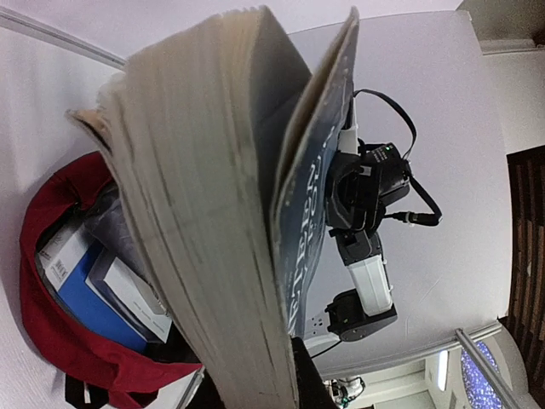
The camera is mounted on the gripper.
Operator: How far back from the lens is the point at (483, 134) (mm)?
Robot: 666 mm
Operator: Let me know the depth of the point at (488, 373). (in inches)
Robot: 21.4 in
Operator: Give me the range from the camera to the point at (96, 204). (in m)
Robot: 0.310 m
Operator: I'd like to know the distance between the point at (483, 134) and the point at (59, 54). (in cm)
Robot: 102.8 cm
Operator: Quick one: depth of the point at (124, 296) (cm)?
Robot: 36.3 cm
